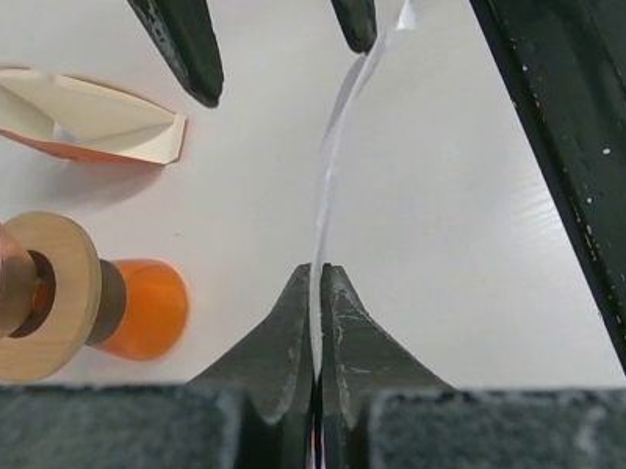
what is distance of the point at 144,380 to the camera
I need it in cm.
Roughly 54.8cm
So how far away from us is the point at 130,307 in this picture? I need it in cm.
Roughly 48.5cm
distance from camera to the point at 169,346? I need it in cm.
Roughly 53.9cm
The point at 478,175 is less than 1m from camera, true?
Yes
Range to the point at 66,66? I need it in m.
Roughly 0.674m
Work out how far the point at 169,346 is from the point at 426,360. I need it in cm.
Roughly 22.5cm
